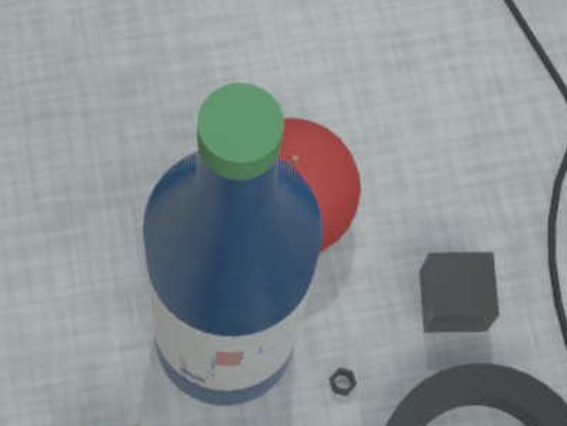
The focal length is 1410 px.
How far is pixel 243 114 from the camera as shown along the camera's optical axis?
48.9 centimetres

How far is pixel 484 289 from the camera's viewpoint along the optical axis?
75.3 cm

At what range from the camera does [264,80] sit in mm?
823

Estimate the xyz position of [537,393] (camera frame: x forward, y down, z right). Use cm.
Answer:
(74.7, 9.4, 13.2)

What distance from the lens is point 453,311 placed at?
748mm

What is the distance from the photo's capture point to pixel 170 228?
568 mm

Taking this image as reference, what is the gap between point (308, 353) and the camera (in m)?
0.772

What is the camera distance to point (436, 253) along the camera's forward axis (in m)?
0.758

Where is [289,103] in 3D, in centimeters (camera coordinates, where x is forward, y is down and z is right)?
(82.0, -6.4, 0.3)

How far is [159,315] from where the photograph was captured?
2.137 feet
